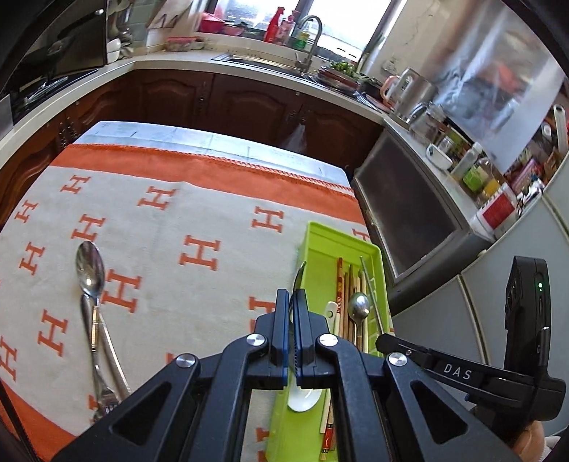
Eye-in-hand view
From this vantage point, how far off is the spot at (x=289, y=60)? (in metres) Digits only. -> 1.018
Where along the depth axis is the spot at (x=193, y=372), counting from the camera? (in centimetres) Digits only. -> 5.8
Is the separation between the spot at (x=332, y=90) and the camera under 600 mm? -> no
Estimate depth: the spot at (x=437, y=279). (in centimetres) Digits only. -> 55.9
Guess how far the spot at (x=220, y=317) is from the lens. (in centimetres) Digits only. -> 22.0
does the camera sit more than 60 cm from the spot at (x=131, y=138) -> no
